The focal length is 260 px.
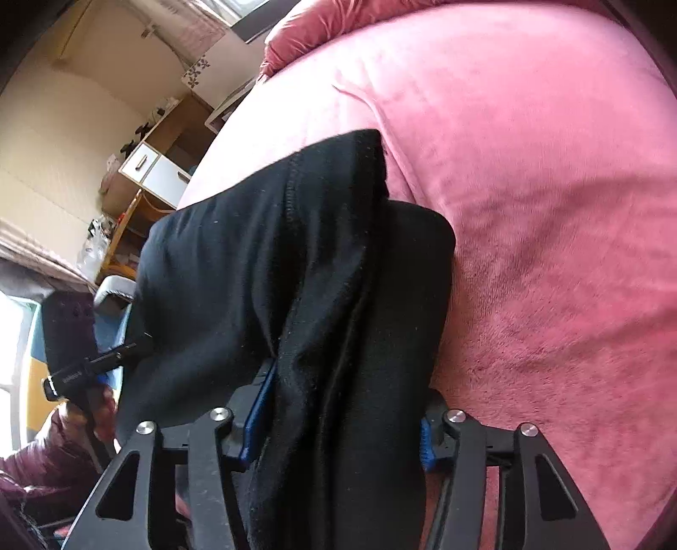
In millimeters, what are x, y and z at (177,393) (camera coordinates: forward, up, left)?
(155, -72, 115)

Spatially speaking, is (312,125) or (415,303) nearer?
(415,303)

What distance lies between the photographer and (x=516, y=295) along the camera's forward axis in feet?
0.33

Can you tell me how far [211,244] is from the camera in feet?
0.47

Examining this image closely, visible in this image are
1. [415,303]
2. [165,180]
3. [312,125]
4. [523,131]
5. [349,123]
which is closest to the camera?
[415,303]

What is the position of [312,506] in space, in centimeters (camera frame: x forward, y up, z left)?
(7.3, -7.8, 0.9)

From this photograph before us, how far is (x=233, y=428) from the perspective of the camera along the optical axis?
0.07 metres

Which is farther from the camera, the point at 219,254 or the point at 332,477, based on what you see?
the point at 219,254

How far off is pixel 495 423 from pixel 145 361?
10.16 inches

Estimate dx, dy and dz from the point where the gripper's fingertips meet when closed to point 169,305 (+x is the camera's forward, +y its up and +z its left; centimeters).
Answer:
(4.2, 2.8, 12.9)

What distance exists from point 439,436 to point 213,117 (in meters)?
1.97

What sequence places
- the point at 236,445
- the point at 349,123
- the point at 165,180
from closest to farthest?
the point at 236,445
the point at 349,123
the point at 165,180

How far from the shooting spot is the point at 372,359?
90 millimetres

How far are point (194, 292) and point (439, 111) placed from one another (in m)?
0.24

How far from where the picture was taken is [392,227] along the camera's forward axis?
103 millimetres

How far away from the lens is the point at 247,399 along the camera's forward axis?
3.40 inches

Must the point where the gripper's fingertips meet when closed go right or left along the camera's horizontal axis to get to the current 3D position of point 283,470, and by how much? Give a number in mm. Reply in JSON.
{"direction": "left", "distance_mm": 20}

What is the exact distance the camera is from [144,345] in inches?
7.16

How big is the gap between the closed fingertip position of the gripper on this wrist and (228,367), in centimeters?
6.6

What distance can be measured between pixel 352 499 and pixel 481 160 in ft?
0.62

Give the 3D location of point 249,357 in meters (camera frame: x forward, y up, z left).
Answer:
(0.135, -0.034, 0.047)

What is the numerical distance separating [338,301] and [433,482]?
0.289ft

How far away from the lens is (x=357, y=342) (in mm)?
93

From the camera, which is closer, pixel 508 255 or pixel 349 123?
pixel 508 255

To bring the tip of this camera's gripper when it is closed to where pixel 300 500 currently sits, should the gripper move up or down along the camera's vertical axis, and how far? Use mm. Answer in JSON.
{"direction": "down", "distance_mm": 41}

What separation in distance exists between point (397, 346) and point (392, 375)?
1.1 centimetres

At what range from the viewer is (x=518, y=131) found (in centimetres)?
11.9
